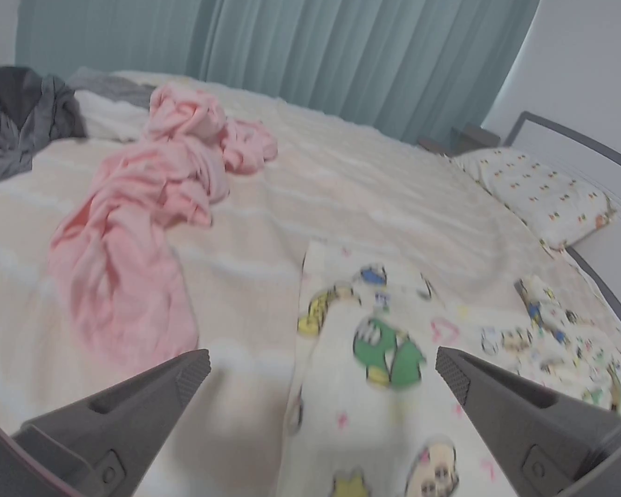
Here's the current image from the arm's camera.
extra camera distance the spot at pixel x=474, y=118 compared to the spot at pixel x=493, y=289:
969 mm
extra camera distance the spot at pixel x=308, y=61 compared to the spot at pixel x=200, y=345:
878 mm
extra camera distance the spot at pixel x=305, y=42 compared to the spot at pixel x=333, y=286:
777 mm
the spot at pixel x=305, y=42–the spot at pixel x=474, y=118 distance:
1153 mm
